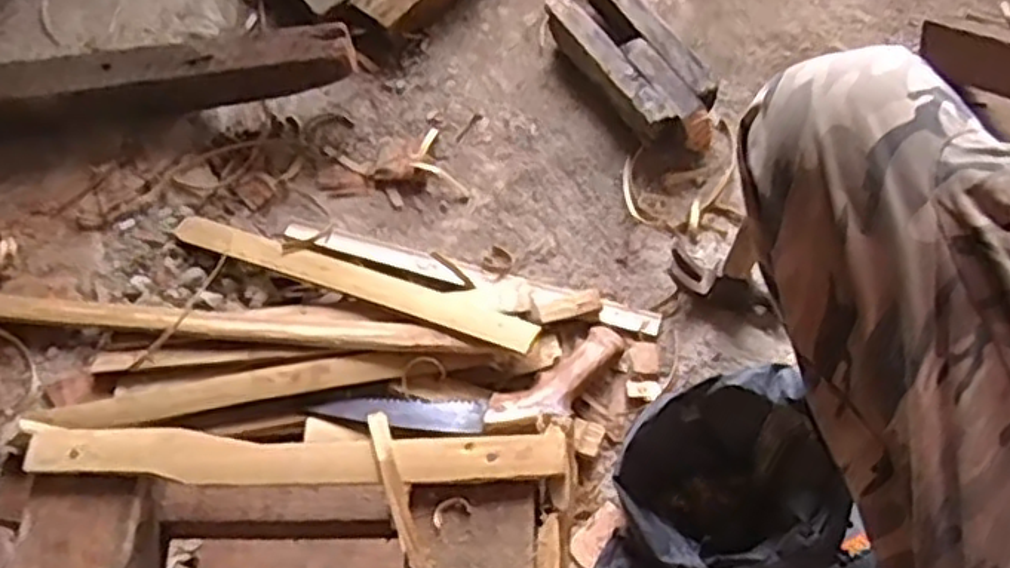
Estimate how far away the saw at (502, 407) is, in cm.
79.4
